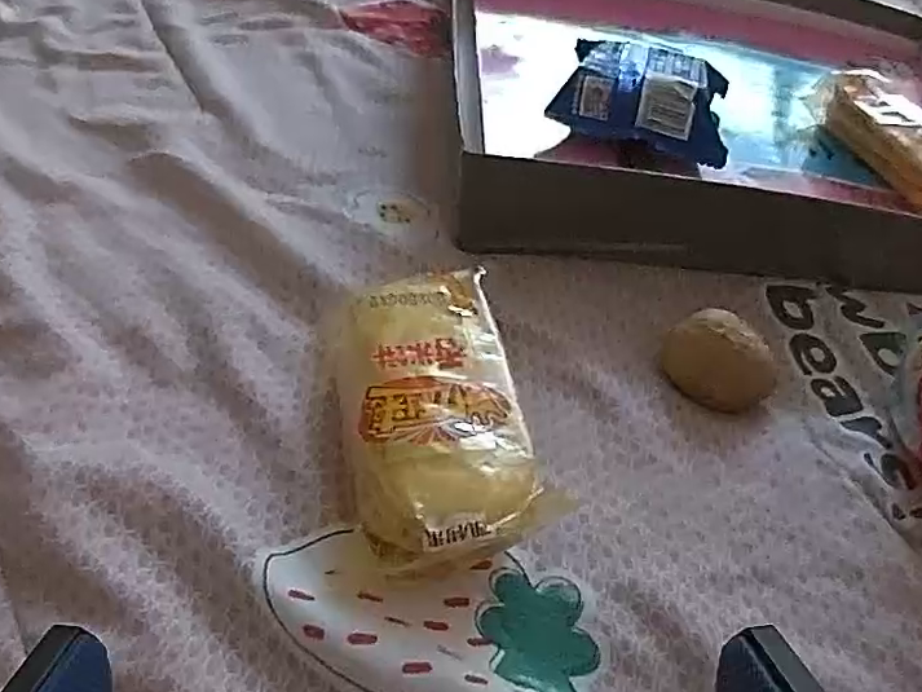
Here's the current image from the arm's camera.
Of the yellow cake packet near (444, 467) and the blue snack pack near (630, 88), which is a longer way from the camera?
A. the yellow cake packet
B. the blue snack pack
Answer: B
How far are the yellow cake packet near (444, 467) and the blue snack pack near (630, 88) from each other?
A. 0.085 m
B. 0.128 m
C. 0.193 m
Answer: C
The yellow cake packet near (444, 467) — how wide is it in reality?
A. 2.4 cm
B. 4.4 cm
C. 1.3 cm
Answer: B
